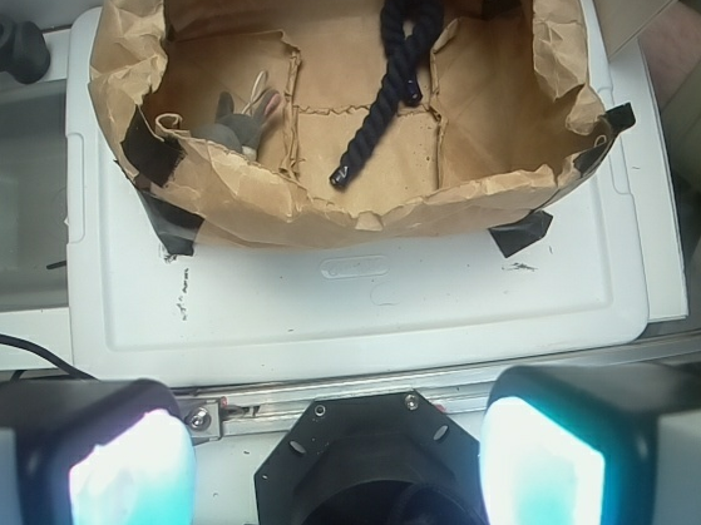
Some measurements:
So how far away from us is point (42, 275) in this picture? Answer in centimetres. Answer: approximately 28.9 cm
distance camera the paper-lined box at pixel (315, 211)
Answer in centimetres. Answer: approximately 16.4 cm
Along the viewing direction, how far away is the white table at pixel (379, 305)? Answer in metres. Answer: approximately 0.294 m
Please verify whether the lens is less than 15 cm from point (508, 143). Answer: no
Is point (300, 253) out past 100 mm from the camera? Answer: yes
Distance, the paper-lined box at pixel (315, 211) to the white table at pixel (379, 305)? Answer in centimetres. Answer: approximately 14.4 cm
